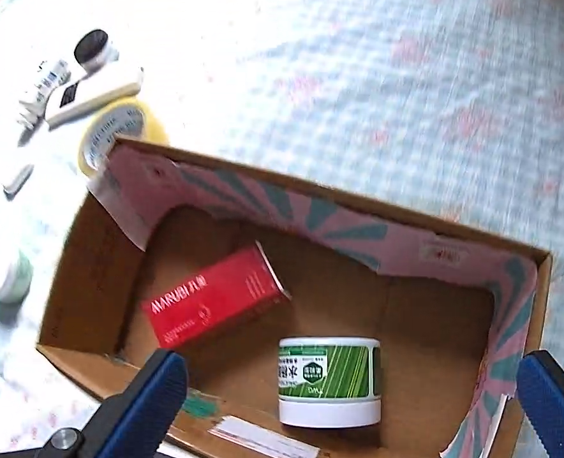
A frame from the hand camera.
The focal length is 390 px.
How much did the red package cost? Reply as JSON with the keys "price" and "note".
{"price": null, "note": "The photo doesn't show what it cost, so I can't tell."}
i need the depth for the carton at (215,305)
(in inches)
Approximately 11.0 inches.
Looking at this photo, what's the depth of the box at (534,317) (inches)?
Approximately 6.9 inches.
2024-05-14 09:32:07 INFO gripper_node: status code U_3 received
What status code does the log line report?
The log line reports status code U_3.
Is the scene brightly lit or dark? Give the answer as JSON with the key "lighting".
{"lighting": "bright"}
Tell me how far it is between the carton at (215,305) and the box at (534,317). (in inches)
Approximately 8.3 inches.
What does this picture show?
An open cardboard box holding a red package and a green and white jar sits on a pale checked, flowery cloth, with a few small containers beside it and gripper fingers at the bottom edge.
